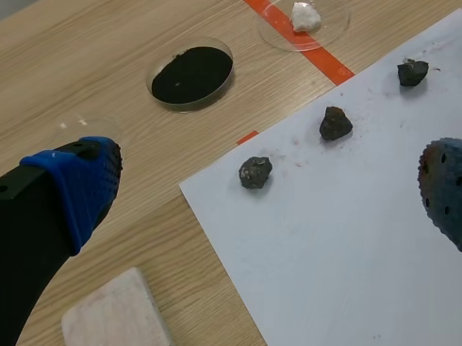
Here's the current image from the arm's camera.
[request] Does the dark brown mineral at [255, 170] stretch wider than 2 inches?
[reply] No
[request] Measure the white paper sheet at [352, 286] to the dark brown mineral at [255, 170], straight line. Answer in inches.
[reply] 4.1 inches
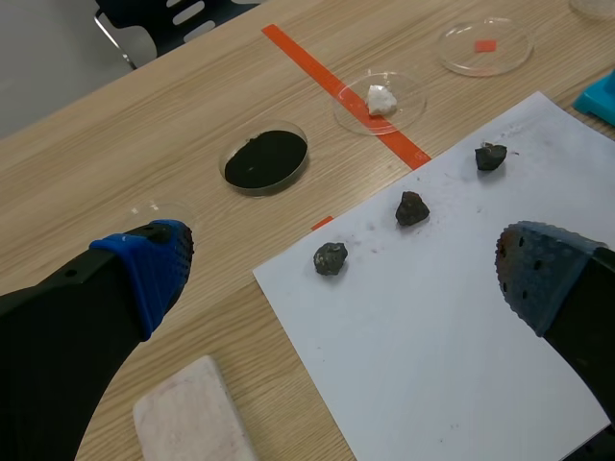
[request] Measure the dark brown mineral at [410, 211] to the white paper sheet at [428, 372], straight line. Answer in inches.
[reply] 4.6 inches
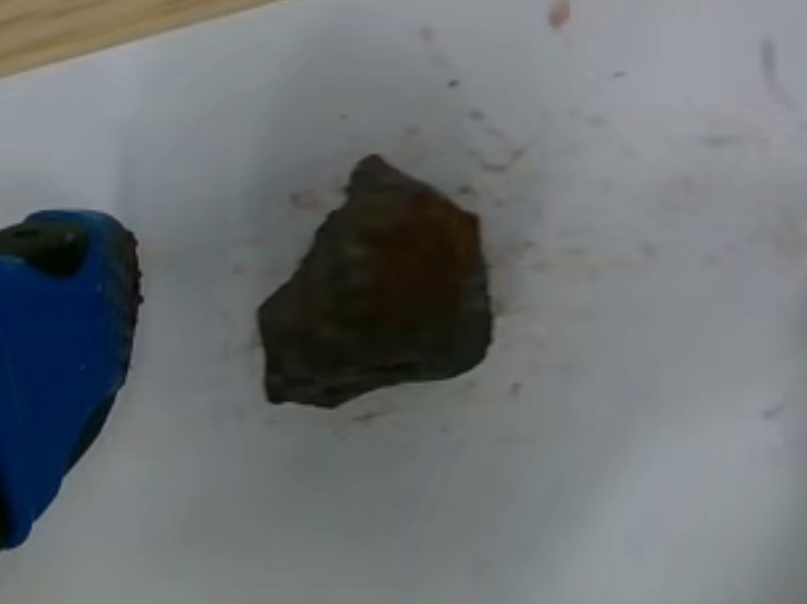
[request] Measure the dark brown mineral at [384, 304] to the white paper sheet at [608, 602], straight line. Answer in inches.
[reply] 2.4 inches
